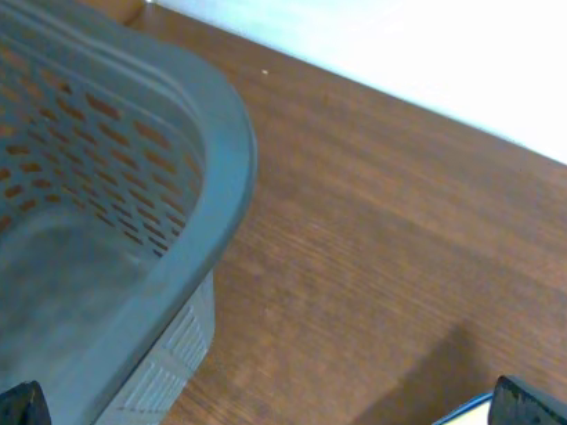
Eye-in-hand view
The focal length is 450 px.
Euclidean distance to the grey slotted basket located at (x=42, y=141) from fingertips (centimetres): 34.2
